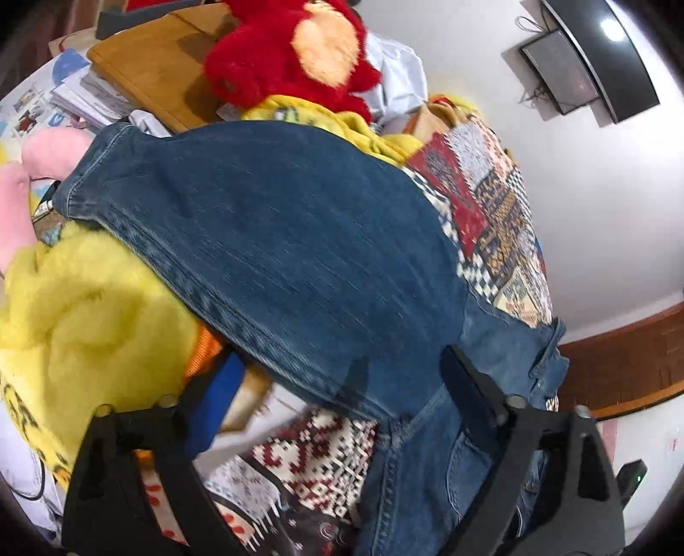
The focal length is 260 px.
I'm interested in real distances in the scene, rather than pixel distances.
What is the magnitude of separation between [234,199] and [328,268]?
0.054 metres

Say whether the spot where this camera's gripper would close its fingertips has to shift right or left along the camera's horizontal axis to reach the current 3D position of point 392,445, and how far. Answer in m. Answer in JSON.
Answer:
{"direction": "right", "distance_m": 0.041}

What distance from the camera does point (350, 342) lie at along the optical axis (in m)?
0.130

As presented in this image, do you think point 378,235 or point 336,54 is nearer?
point 378,235

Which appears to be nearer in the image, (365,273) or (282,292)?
(282,292)

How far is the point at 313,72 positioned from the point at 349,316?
250mm

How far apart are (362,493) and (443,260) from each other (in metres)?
0.210

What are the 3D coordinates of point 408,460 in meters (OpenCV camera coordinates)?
(0.054, 0.154, 0.174)

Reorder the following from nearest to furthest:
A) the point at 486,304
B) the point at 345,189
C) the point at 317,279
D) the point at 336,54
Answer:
the point at 317,279
the point at 345,189
the point at 336,54
the point at 486,304

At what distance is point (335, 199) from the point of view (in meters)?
0.133

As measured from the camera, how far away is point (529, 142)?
101.2 cm

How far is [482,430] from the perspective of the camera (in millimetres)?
66

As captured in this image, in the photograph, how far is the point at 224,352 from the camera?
0.091 metres

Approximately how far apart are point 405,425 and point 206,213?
20.7 cm

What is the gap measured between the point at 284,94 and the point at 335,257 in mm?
186

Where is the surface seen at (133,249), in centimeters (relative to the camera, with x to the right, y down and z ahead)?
(-8.1, -1.0, 7.7)

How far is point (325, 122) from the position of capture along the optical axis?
0.190 meters

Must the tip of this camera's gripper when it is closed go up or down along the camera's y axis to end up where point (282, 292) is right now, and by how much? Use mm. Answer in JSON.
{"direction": "up", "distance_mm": 27}

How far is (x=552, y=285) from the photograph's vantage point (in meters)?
1.541

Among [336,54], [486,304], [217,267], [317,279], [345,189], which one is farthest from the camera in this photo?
[486,304]

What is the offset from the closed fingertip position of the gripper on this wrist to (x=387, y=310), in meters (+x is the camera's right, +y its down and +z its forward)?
(0.026, -0.015, 0.016)

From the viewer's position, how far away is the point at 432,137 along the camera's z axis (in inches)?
14.24

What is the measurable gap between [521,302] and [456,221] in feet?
0.726

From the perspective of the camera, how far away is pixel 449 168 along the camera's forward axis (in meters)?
0.370

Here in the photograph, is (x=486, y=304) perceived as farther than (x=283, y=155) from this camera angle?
Yes

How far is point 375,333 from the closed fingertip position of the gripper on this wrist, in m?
0.021

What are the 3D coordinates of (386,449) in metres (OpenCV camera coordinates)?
(0.036, 0.142, 0.179)
